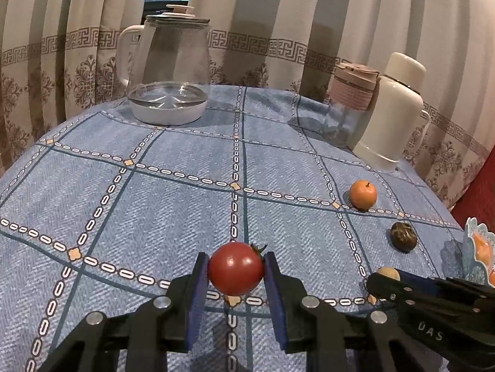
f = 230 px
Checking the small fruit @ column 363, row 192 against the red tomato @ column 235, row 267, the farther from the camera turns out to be the small fruit.
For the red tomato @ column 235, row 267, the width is 2.8 cm.
